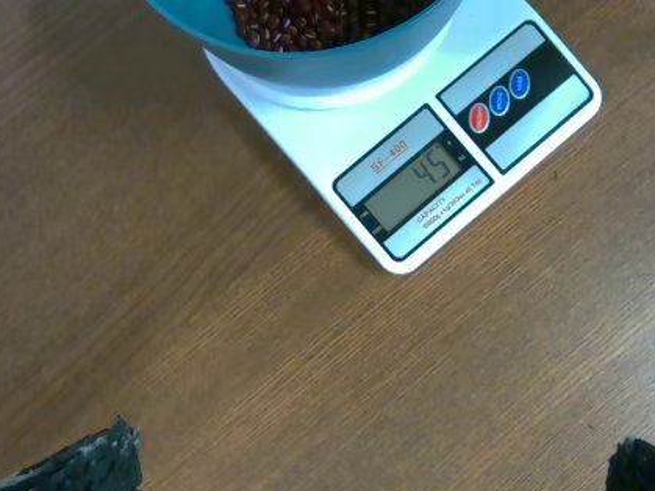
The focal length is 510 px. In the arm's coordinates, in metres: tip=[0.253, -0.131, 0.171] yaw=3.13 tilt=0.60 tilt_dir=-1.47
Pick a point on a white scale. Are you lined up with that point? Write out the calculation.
White scale: pixel (410, 146)
Where the gripper would land if lowered vertically: (405, 392)
Gap right in the picture ~ 0.002 m
Gap up in the picture ~ 0.130 m
Picture right, in the arm's axes = (cos(yaw), sin(yaw)) = (cos(3.13), sin(3.13)) = (-1.000, 0.012)
Picture up, in the arm's axes = (-sin(yaw), cos(yaw)) = (-0.012, -1.000)
Move = gap right * picture right + gap up * picture up = 0.002 * (-1.000, 0.012) + 0.130 * (-0.012, -1.000) = (-0.004, -0.130) m
New position = tip + move = (0.253, -0.131) + (-0.004, -0.130) = (0.249, -0.261) m
Distance to move = sqrt((-0.004)**2 + (-0.130)**2) = 0.130 m
Lined up (within 0.02 m)? 0.130 >= 0.02, so no
